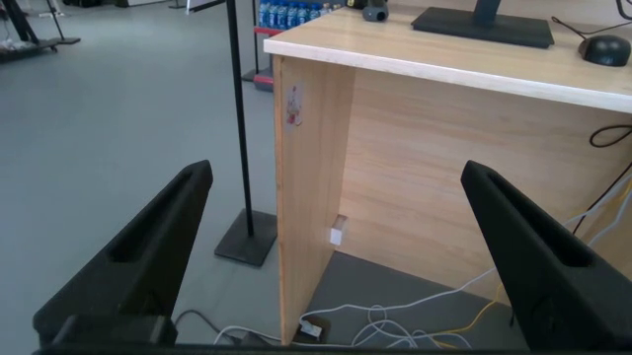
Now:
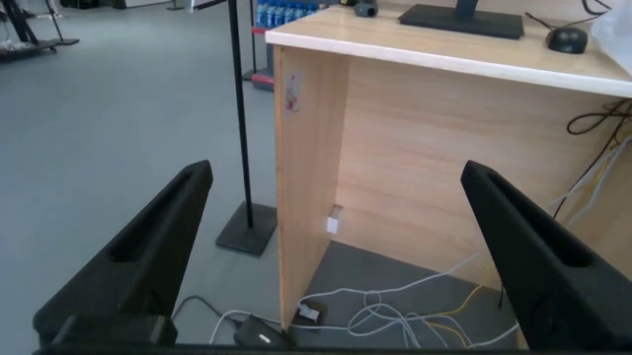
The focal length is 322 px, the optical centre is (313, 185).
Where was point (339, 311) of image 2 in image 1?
[342, 327]
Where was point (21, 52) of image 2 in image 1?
[21, 52]
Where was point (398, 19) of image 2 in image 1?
[411, 24]
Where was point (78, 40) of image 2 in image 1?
[79, 40]
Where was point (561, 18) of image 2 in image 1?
[592, 22]
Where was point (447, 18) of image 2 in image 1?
[465, 23]
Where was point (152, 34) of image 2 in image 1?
[154, 33]
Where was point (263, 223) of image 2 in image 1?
[263, 232]
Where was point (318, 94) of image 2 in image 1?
[322, 103]
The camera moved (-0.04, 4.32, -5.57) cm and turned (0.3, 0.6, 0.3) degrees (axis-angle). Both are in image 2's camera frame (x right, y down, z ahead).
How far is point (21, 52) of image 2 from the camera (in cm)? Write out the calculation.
Same point in image 1: (21, 52)
Lens distortion: small
Corrected for the turn = (21, 52) rotated by (-0.3, -0.6, -0.3) degrees = (15, 54)
Parallax in x = 15 - 21 = -6 px, too small to triangulate
Depth by eye: about 318.4 cm
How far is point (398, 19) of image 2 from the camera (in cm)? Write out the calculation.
Same point in image 1: (411, 24)
Lens distortion: small
Corrected for the turn = (411, 24) rotated by (-0.3, -0.6, -0.3) degrees = (406, 26)
Parallax in x = 406 - 398 = 8 px, too small to triangulate
Depth by eye: about 63.8 cm
